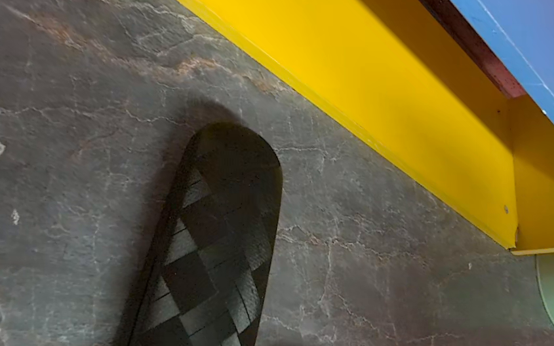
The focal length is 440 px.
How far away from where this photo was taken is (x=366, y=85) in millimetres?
383

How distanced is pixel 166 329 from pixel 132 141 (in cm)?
9.4

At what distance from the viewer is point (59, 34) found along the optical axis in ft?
0.734

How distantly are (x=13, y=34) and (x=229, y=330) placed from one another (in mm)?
169

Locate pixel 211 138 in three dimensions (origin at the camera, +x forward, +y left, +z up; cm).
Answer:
(24.4, 3.7, 1.9)

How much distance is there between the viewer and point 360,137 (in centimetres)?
38.1

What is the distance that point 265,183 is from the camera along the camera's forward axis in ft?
0.824

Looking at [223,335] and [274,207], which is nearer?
[223,335]

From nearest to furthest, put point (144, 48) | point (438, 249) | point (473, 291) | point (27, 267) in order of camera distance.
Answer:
point (27, 267) < point (144, 48) < point (438, 249) < point (473, 291)

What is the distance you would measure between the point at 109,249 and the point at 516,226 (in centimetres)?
48.3

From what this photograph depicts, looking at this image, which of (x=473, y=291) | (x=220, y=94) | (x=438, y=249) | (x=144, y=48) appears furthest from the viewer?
(x=473, y=291)

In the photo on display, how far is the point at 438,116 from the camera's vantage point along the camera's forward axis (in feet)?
1.504

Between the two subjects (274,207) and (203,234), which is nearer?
(203,234)

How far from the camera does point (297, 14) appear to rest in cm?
33.7

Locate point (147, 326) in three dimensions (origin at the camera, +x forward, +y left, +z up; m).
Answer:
(0.200, 0.057, -0.061)

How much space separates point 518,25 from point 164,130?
22.5 cm

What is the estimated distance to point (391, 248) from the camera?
14.97 inches

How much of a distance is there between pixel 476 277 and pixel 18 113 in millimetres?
435

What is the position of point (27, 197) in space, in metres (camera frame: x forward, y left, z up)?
(0.202, 0.113, -0.010)

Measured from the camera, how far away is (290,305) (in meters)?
0.296

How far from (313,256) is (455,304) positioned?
0.190 metres

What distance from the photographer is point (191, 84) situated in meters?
0.273
